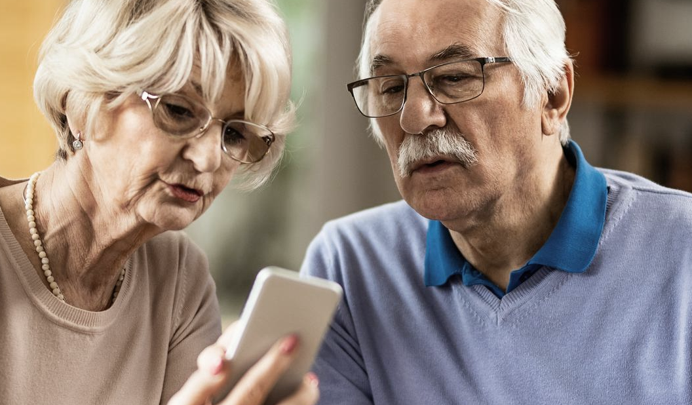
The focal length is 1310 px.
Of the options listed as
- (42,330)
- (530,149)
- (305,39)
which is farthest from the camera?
(305,39)

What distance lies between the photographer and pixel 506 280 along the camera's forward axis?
5.64 ft

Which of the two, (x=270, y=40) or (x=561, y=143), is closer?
(x=270, y=40)

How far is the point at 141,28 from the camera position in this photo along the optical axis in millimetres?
1439

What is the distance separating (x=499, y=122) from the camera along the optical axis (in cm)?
172

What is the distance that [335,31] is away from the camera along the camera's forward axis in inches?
173

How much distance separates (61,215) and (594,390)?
68 cm

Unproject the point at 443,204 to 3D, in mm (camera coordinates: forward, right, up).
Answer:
(1687, 124, -2)

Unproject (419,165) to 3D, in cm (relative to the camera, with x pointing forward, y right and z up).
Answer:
(171, 9, 5)

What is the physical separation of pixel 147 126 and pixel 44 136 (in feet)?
8.86

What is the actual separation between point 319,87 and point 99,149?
2.90 meters

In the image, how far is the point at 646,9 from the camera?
4.51 meters

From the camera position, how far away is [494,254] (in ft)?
5.64

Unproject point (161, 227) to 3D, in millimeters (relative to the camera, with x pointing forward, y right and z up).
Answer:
(1487, -210, -29)

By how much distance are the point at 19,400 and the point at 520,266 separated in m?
0.67

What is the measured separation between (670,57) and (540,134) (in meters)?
2.82

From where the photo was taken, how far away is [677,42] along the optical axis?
4.50 metres

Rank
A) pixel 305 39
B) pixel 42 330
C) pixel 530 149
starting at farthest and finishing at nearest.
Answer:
pixel 305 39
pixel 530 149
pixel 42 330

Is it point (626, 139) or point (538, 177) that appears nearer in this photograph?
point (538, 177)

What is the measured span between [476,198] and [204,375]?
0.61 meters

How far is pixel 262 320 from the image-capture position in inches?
45.7

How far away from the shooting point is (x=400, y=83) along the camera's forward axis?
67.6 inches
